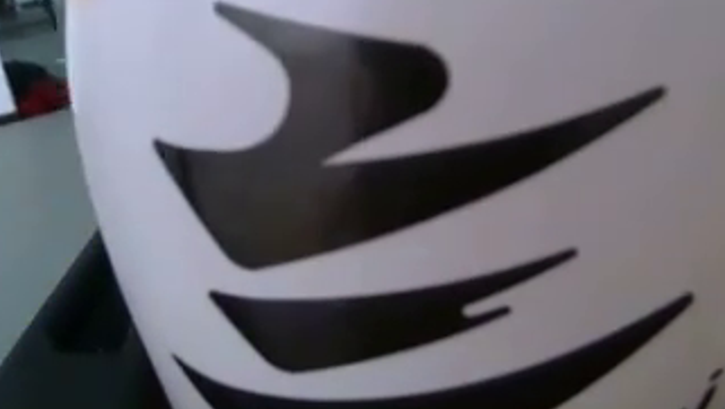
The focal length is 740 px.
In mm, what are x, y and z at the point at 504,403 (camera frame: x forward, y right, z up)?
(63, 12, -16)

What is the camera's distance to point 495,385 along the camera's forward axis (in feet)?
0.202

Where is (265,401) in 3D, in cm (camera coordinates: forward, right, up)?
(6.6, -0.9, -1.7)

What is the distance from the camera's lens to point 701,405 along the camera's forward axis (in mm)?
70

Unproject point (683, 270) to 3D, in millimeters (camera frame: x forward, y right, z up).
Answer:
(59, 25, -5)

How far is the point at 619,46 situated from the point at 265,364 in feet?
0.126

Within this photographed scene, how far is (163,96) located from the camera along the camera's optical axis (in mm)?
57

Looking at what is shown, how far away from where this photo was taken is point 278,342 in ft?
0.205

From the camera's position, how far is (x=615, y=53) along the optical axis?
0.051 meters

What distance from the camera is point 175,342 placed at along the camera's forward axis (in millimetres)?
70

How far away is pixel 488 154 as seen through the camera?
5.3 centimetres

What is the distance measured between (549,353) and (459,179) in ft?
0.057

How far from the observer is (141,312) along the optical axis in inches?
2.88

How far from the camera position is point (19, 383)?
0.251 feet

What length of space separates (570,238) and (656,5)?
0.018 metres

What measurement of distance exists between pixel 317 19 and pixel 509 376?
32 millimetres
